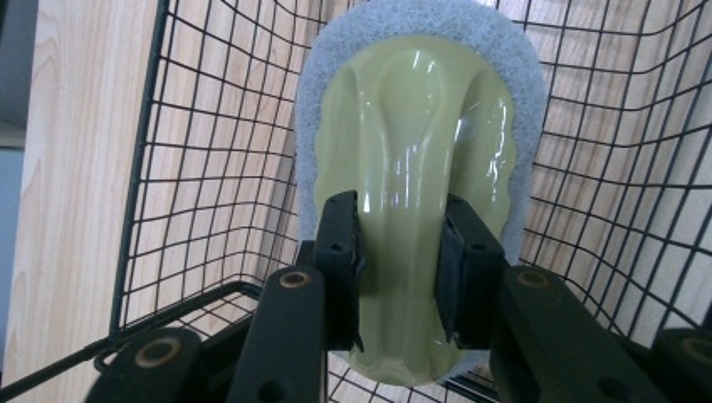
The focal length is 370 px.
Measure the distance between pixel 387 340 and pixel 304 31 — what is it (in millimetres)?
148

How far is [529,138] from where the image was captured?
0.099 metres

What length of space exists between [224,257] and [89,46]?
0.168 metres

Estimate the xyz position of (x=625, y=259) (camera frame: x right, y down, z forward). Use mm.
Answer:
(104, 22, 139)

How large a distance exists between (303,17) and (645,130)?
0.152 meters

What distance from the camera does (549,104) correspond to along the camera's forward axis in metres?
0.143

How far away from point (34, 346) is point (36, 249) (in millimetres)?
76

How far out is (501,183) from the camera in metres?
0.097

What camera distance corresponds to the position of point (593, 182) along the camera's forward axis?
0.141 metres

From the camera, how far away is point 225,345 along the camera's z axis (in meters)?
0.067

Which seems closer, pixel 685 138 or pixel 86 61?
pixel 685 138

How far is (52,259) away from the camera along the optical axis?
258 millimetres

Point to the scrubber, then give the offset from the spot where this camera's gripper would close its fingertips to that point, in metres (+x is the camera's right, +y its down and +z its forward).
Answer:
[415, 109], offset (0.005, -0.030, -0.026)

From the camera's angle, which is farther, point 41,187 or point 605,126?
point 41,187

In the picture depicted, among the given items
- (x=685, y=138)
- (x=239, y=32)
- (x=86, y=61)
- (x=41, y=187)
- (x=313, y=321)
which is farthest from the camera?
(x=41, y=187)

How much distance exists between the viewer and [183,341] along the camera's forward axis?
6.0cm

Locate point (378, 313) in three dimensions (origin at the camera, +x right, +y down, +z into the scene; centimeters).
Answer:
(0.5, 2.7, 8.9)

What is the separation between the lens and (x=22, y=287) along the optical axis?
0.894ft
